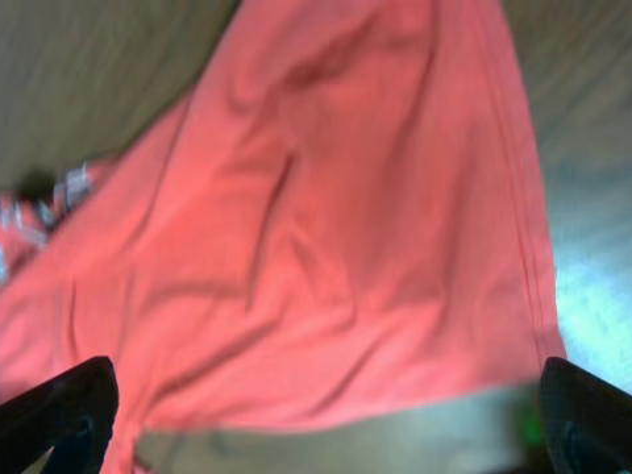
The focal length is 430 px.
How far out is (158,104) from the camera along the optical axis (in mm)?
322

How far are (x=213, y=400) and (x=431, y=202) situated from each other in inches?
11.51

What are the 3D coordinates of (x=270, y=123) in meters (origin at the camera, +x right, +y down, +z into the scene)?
(-0.032, -0.080, 0.301)

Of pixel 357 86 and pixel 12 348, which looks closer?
pixel 357 86

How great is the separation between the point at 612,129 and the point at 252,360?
326mm

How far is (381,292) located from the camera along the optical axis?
1.075ft

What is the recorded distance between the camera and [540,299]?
29.5cm

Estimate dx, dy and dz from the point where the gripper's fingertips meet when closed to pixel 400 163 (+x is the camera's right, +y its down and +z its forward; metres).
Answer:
(0.055, -0.084, 0.192)

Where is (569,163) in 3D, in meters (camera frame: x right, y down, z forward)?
(0.156, -0.045, 0.258)

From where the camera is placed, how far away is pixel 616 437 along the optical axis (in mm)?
70

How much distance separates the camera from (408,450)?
0.380 m

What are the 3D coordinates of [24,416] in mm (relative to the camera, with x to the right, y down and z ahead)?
(-47, 29, 69)

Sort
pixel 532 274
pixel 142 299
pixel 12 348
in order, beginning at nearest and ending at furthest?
pixel 532 274 < pixel 142 299 < pixel 12 348

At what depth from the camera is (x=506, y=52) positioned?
9.67 inches

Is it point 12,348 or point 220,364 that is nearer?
point 220,364

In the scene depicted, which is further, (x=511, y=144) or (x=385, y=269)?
(x=385, y=269)

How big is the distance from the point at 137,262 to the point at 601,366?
0.382m

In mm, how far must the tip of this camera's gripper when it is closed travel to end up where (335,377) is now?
291

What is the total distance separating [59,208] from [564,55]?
1.344 ft

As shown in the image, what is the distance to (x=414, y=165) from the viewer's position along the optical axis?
11.20 inches

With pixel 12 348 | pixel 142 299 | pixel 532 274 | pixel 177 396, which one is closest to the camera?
pixel 532 274

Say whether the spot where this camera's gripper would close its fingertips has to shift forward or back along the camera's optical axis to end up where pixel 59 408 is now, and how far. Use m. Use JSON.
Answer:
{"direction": "back", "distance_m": 0.018}

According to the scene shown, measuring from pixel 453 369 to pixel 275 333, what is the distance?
15.0 cm

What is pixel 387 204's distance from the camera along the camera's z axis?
300 mm

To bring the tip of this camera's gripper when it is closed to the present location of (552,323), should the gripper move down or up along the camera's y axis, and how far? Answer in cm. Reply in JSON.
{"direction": "down", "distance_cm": 2.7}

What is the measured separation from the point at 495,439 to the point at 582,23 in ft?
1.017

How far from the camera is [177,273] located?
37.8 centimetres
